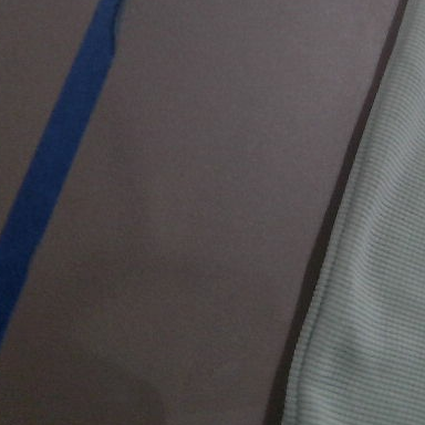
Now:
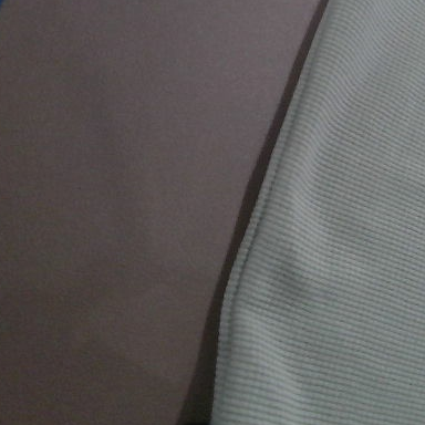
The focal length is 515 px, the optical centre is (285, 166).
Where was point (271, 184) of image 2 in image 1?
[330, 263]
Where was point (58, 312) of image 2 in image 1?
[143, 393]
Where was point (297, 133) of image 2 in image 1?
[352, 213]
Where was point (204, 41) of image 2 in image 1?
[269, 131]
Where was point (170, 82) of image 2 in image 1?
[240, 171]
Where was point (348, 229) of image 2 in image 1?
[400, 303]
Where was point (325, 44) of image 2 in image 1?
[377, 127]
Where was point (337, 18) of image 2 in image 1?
[387, 102]
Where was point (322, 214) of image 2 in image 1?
[376, 289]
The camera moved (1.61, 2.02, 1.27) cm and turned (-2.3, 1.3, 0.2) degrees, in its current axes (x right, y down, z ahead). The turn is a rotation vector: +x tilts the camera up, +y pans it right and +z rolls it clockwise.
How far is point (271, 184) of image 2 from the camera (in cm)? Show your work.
Same point in image 1: (330, 263)
Lens distortion: small
With the camera's turn undone = (330, 263) rotated by (2.3, -1.3, -0.2) degrees = (318, 241)
Disparity in y = 241 − 184 = 57 px
Pixels from centre = 241 − 166 = 75 px
Depth = (focal length × move down − pixels from centre × move ahead) ÷ disparity = (515 × 2.02 − 75 × 1.27) ÷ 57 = (1040.3 − 95.25) ÷ 57 = 945.05 ÷ 57 = 16.6 cm
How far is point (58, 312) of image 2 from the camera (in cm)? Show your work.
Same point in image 1: (143, 393)
Lens distortion: small
With the camera's turn undone = (143, 393) rotated by (2.3, -1.3, -0.2) degrees = (134, 371)
Disparity in x = 134 − 58 = 76 px
Pixels from centre = 134 − 285 = -151 px
Depth = (focal length × move right − pixels from centre × move ahead) ÷ disparity = (515 × 1.61 − (-151) × 1.27) ÷ 76 = (829.15 − (-191.77)) ÷ 76 = 1020.92 ÷ 76 = 13.4 cm
